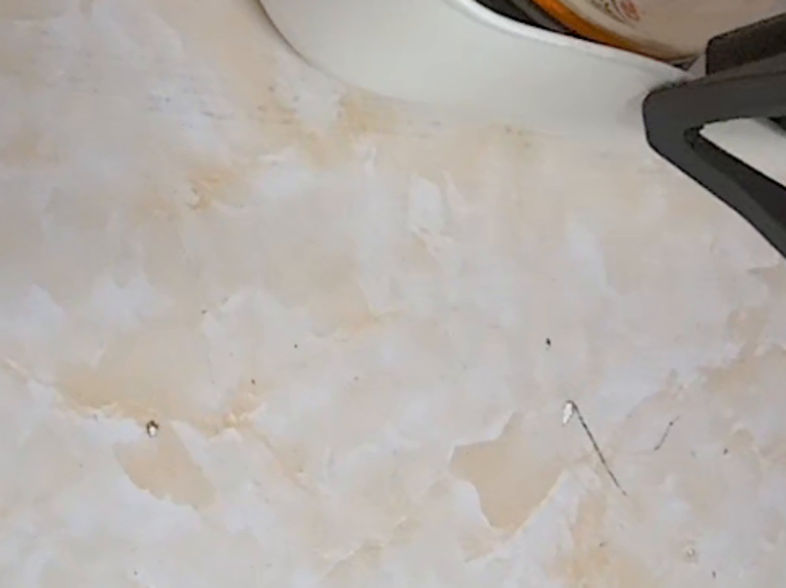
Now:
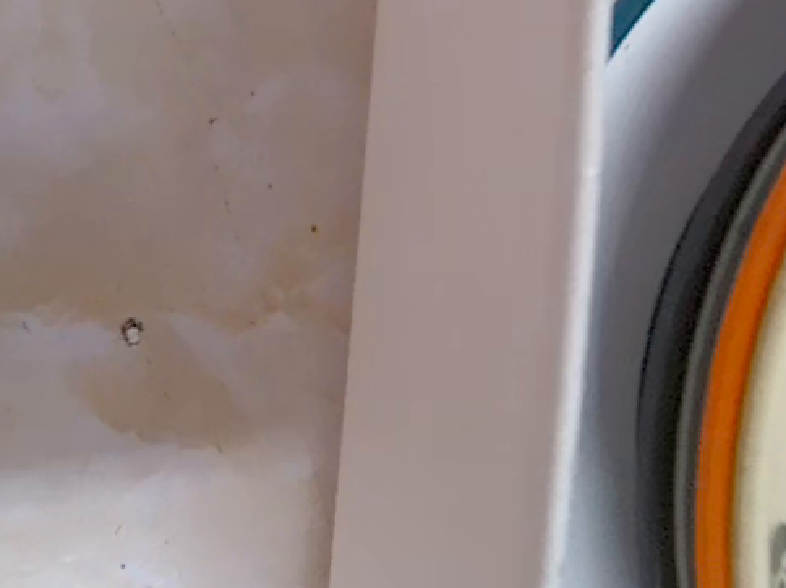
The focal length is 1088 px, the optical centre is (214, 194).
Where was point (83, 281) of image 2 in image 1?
[129, 395]
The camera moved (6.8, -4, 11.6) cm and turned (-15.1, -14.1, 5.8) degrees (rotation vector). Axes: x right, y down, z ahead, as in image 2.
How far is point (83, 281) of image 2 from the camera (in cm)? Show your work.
Same point in image 1: (129, 395)
Lens distortion: small, but non-square pixels can throw off triangulation
Depth ≈ 16.3 cm
